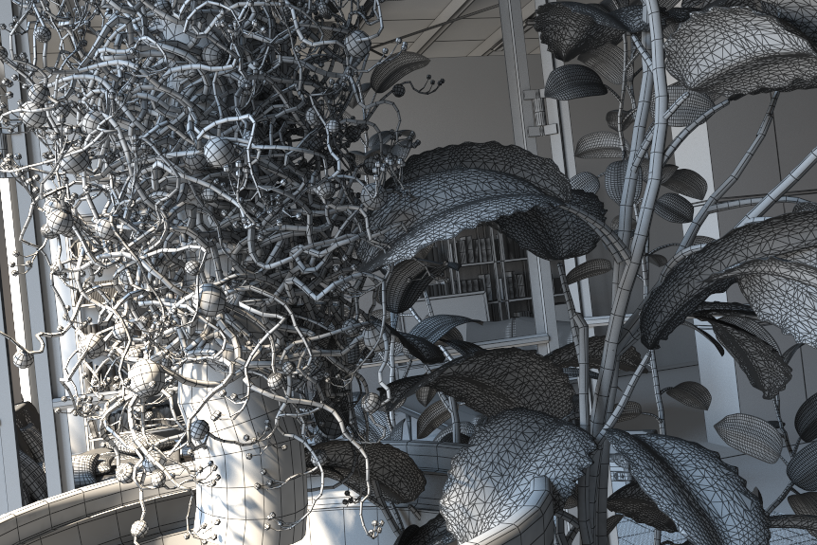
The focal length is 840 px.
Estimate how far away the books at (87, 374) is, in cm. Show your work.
Edge pixels: (86, 360), (85, 392)
Real size ≈ 30.6 cm
Size in the image = √((86 − 85)² + (392 − 360)²) = 32 px
Depth = focal length × real size / size in the image = 840 × 30.6 / 32 = 803.2 cm
